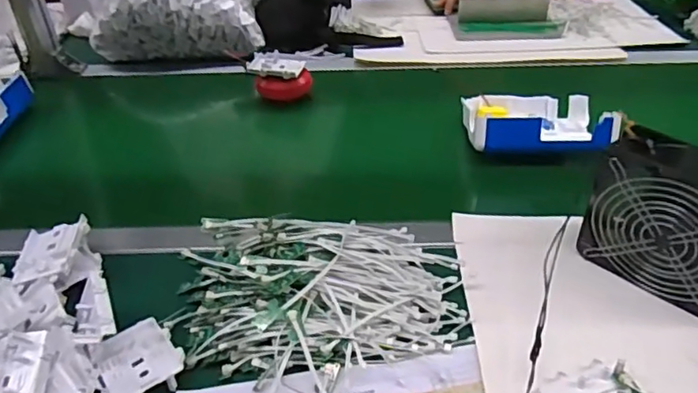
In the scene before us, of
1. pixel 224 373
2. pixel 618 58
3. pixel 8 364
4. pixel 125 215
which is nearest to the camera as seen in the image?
pixel 8 364

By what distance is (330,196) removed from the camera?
167.8cm

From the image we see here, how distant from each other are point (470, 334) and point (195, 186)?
97.1 cm

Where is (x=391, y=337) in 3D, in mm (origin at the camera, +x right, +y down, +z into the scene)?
(38, 128, 537)

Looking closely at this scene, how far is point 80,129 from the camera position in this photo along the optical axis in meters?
1.05

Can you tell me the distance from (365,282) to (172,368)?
192mm

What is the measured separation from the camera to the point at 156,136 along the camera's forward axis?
4.047 ft

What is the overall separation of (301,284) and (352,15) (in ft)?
2.38

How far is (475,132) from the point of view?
2.438ft

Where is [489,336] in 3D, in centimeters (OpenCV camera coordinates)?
(12.8, 12.8, 53.8)

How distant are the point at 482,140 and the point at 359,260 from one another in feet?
0.85

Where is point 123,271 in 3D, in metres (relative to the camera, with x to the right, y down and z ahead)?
(-0.238, 0.079, 0.611)

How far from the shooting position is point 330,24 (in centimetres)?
105.0

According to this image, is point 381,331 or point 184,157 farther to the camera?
point 184,157

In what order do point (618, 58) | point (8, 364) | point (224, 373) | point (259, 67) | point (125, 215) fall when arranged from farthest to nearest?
point (125, 215)
point (618, 58)
point (259, 67)
point (224, 373)
point (8, 364)

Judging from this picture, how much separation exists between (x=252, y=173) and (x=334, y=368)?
1.04 metres

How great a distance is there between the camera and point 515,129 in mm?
726

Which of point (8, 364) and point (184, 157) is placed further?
point (184, 157)

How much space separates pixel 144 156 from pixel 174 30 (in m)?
0.37

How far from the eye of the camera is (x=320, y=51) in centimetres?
102.4

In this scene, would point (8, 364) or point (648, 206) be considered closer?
point (8, 364)

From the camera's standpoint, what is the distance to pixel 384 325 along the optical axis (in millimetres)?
542

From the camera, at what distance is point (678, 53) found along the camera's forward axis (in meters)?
1.04
